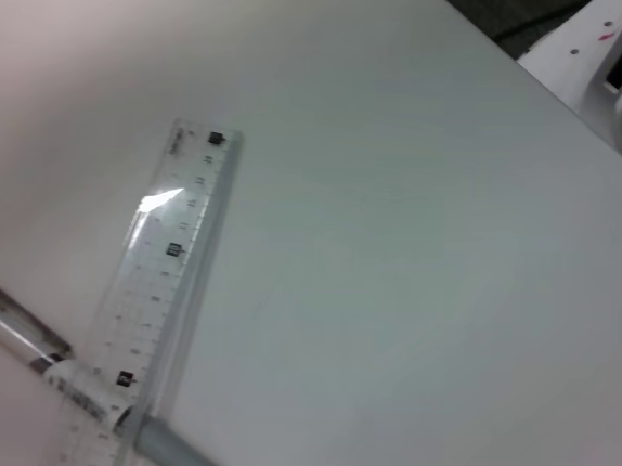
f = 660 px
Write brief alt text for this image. Clear ruler and a pen on a pale tabletop
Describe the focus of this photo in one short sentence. The photo is somewhat blurry, so small markings are hard to read.
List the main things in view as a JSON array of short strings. ["clear ruler", "pen or marker", "pale tabletop", "white object with small dark holes"]
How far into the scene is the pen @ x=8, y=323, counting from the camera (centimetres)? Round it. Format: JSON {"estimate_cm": 25}
